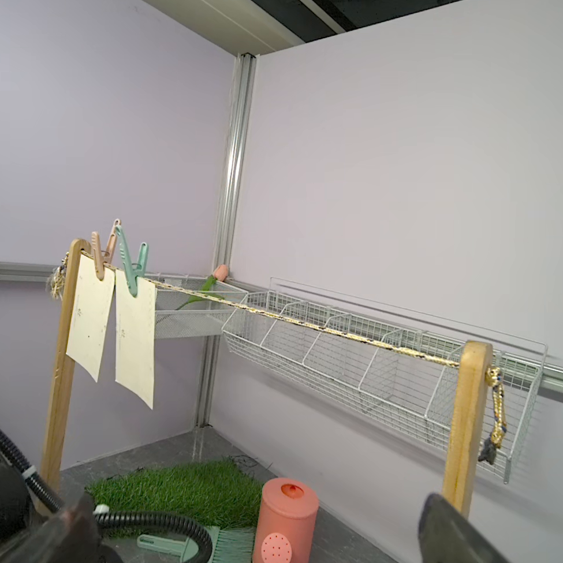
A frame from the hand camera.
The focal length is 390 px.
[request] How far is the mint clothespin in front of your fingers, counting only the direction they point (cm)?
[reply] Close to 37.1 cm.
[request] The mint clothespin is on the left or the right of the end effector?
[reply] Confirmed: left.
